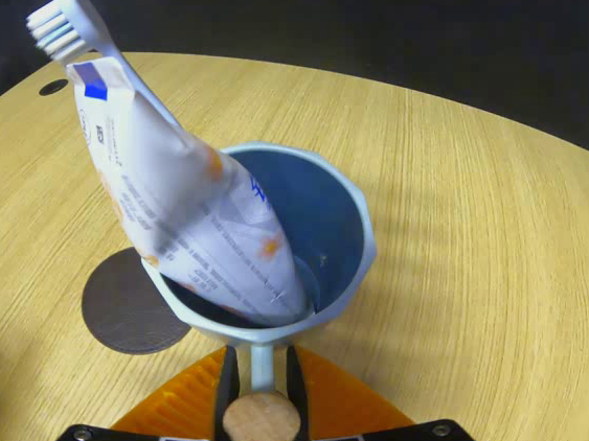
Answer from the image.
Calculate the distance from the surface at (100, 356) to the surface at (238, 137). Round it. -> Approximately 25 centimetres.
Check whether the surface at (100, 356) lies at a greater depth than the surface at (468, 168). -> No.
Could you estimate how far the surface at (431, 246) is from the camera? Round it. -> Approximately 24 centimetres.
